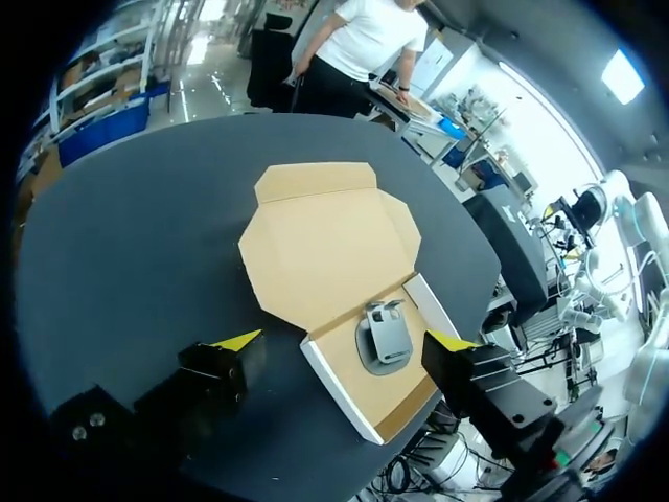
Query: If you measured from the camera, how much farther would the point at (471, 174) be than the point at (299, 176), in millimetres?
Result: 3129 millimetres.
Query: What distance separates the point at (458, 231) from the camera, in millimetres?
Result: 545 millimetres.
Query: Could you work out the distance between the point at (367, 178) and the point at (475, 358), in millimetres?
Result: 290 millimetres.
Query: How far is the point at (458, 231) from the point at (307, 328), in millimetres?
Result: 506 millimetres.
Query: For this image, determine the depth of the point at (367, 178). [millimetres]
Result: 310 millimetres.
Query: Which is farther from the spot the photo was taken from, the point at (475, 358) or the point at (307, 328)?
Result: The point at (307, 328).
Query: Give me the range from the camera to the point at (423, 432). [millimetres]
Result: 822 millimetres.
